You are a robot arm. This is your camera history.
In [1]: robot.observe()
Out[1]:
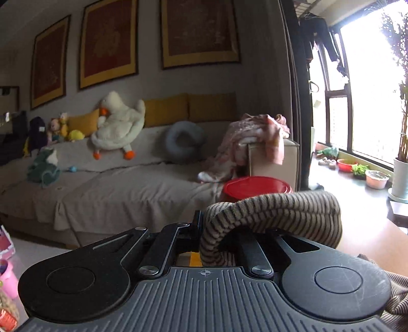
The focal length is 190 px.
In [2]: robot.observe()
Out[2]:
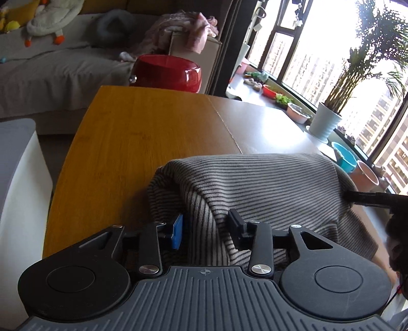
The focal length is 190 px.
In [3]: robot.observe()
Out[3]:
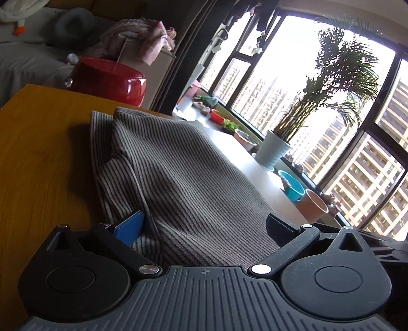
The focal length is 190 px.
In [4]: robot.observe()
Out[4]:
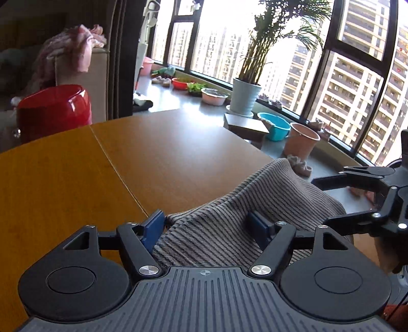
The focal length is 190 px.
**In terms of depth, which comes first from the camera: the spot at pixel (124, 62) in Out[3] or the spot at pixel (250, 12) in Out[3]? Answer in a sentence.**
It's the spot at pixel (124, 62) in Out[3].

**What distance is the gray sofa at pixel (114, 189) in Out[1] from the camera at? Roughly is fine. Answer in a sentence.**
Its depth is about 991 millimeters.

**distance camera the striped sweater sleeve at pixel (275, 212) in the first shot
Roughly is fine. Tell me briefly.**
93 millimeters.

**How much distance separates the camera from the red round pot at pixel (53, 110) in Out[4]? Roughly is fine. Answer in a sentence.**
The depth is 354 millimeters.

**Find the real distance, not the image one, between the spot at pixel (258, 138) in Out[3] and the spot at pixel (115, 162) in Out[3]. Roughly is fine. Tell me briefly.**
Roughly 2572 millimeters.

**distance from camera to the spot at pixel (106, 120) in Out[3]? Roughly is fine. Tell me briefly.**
Looks like 204 millimeters.

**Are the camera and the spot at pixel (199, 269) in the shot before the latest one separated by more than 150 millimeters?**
no

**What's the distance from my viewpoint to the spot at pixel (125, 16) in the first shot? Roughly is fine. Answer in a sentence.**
Its depth is about 1343 millimeters.

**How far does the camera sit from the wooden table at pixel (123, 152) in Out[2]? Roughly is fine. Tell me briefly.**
248 millimeters or so.

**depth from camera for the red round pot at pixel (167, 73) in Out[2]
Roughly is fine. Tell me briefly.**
Roughly 534 millimeters from the viewpoint.

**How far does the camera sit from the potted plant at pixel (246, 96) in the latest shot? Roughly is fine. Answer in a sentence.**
The potted plant at pixel (246, 96) in the latest shot sits about 1874 millimeters away.

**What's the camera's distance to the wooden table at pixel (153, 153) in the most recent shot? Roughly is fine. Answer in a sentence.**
That's 301 millimeters.

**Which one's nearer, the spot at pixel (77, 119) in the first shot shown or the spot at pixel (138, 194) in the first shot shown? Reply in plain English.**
The spot at pixel (138, 194) in the first shot shown, it seems.

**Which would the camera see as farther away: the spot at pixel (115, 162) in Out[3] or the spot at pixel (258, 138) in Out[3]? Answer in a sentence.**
The spot at pixel (258, 138) in Out[3] sits farther back.

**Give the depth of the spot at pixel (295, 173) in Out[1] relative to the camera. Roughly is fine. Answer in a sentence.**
The spot at pixel (295, 173) in Out[1] sits about 831 millimeters away.

